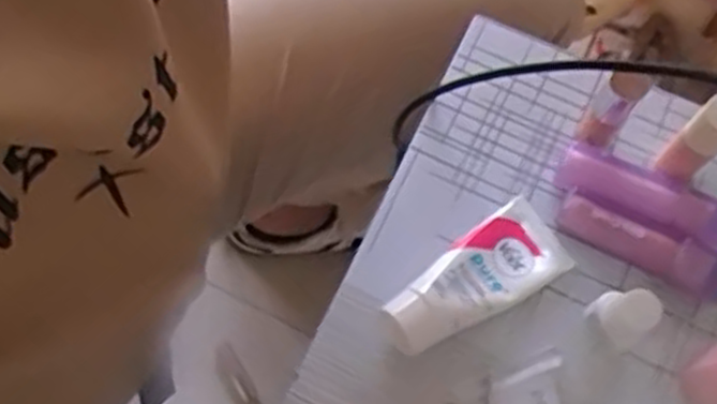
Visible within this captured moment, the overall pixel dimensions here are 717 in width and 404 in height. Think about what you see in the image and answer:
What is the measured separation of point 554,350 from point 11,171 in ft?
0.871

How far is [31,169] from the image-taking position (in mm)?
298

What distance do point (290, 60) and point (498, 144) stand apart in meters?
0.160

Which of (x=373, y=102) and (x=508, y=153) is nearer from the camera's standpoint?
(x=508, y=153)

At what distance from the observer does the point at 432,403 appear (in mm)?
412

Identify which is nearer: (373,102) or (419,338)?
(419,338)

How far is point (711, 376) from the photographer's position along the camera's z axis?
372 millimetres

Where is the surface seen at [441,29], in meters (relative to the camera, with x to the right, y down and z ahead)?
(0.053, -0.111, 0.544)

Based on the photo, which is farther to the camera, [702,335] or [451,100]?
[451,100]

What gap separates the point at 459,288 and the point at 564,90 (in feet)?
0.422

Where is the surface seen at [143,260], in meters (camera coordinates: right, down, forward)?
(-0.106, 0.029, 0.416)

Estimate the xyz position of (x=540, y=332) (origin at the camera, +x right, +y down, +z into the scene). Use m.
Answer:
(0.090, 0.065, 0.423)

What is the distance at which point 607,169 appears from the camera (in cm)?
42.5

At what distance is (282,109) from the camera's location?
55.3 cm

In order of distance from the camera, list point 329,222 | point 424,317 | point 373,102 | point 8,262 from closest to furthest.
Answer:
point 8,262 < point 424,317 < point 373,102 < point 329,222

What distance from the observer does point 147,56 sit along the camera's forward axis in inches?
11.23

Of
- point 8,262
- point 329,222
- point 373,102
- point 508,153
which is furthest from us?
point 329,222

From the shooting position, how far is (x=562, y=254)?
16.93 inches

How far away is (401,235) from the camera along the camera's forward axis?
1.433 ft

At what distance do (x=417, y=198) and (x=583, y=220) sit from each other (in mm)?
84

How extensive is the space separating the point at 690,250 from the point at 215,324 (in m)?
0.653

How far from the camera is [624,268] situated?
1.407 feet

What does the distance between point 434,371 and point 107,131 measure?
0.212 metres
